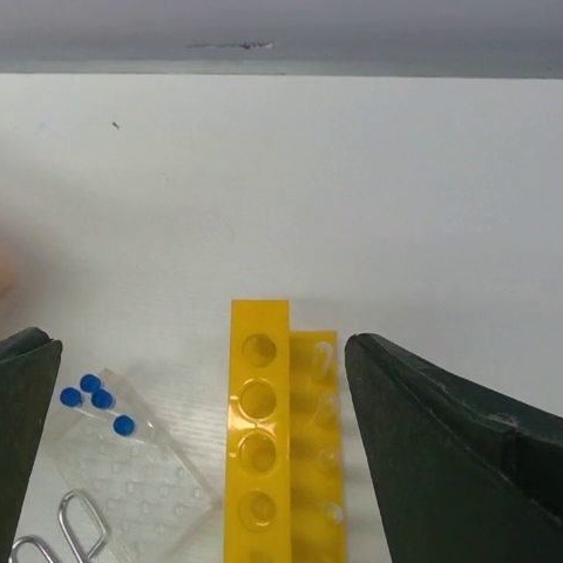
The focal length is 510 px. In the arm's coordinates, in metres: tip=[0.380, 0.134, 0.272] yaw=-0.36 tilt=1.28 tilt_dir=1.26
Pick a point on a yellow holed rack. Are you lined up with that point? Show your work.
Yellow holed rack: at (285, 527)
Where the gripper would land if it went straight down: (245, 421)
Offset right in the image ≈ 0.021 m
Offset up in the image ≈ -0.058 m
Image right, in the arm's axes = (cos(yaw), sin(yaw)) = (cos(-0.36), sin(-0.36)) = (0.936, -0.352)
Image up, in the arm's axes = (-sin(yaw), cos(yaw)) = (0.352, 0.936)
Move = offset right · image right + offset up · image up = 0.021 · (0.936, -0.352) + (-0.058) · (0.352, 0.936) = (-0.001, -0.062) m
Goal = tip + move = (0.380, 0.134) + (-0.001, -0.062) = (0.379, 0.072) m
Length of the move = √((-0.001)² + (-0.062)²) = 0.062 m
Lined up (within 0.02 m)? 0.062 ≥ 0.02, so no
